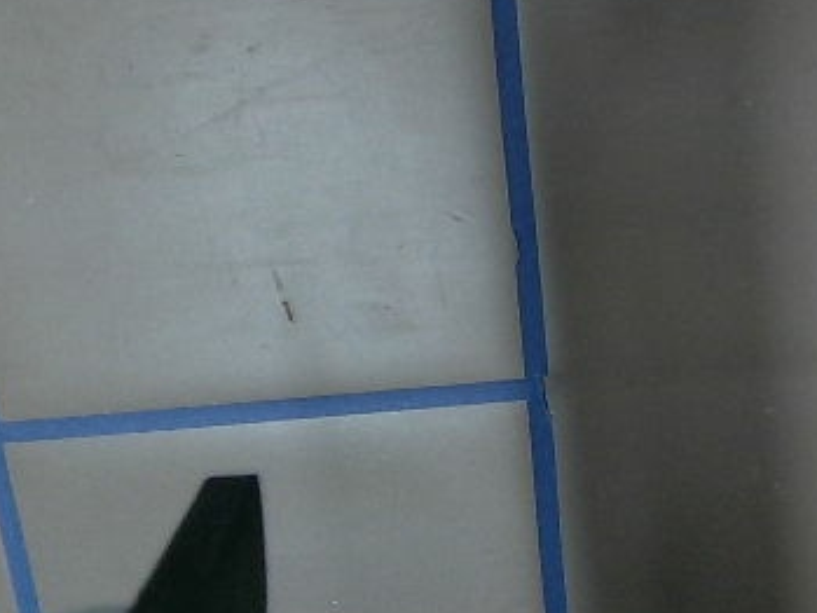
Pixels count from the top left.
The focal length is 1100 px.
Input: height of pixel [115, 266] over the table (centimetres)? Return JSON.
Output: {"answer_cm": 0.0}
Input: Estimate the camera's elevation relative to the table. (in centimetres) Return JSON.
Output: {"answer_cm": 42.8}
